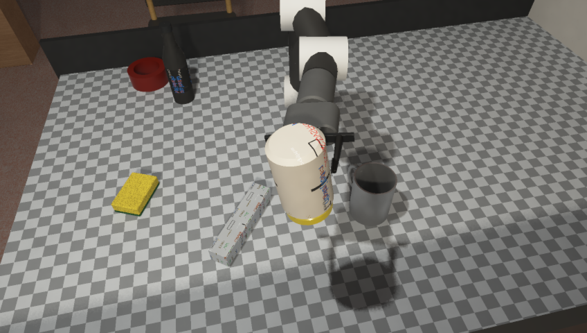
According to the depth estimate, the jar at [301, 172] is 17.9 inches from the camera.
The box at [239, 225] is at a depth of 32.0 inches.
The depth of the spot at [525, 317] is 28.1 inches.
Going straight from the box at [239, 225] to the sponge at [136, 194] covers 10.1 inches.
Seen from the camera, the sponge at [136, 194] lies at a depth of 34.7 inches.
